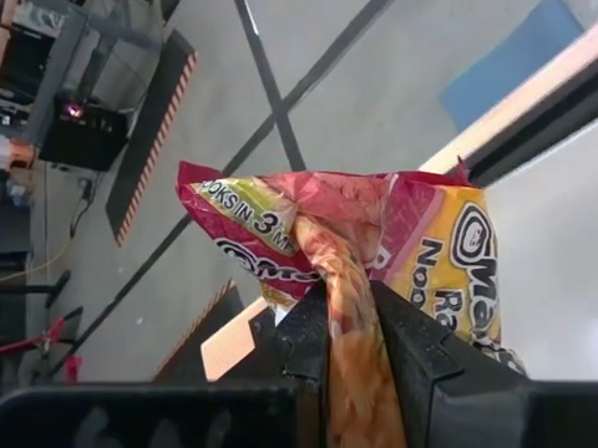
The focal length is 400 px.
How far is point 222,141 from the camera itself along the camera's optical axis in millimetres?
1999

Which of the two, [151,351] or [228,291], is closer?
[228,291]

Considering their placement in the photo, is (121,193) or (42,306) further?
(42,306)

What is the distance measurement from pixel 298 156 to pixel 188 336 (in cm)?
106.2

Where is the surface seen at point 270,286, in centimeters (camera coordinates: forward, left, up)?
(11.3, 0.8, -1.8)

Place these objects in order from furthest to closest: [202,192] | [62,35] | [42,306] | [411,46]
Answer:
[42,306] → [62,35] → [411,46] → [202,192]

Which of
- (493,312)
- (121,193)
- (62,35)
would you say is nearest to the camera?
(493,312)

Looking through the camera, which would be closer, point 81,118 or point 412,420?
point 412,420

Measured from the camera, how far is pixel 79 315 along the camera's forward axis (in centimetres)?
322.1

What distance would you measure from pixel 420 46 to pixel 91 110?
2351 mm

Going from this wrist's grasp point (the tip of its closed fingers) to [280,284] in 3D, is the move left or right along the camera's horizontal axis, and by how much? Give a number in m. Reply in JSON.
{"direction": "left", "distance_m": 0.019}

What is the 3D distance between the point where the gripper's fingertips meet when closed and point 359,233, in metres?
0.018

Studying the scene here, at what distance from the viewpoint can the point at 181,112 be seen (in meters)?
2.347

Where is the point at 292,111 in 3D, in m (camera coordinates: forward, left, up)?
(1.644, 0.027, 0.457)

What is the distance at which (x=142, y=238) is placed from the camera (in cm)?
252.8

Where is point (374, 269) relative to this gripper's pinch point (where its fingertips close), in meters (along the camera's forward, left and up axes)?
(0.003, -0.007, 0.007)

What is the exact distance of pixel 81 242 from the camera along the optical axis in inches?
133.82

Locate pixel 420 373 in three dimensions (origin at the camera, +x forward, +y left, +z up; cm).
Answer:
(6.6, -2.0, -2.5)

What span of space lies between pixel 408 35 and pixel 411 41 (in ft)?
0.092

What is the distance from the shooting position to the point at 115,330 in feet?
8.796

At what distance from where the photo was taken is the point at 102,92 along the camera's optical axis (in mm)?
2968

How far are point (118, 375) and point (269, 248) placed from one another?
9.398 ft

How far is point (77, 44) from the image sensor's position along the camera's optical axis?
260.3 cm

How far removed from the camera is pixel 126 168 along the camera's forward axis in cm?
284.9

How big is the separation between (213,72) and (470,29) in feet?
4.570

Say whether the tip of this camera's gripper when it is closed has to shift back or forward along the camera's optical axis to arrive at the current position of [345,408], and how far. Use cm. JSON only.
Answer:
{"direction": "back", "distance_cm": 2.8}

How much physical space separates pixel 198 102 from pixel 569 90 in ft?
7.299
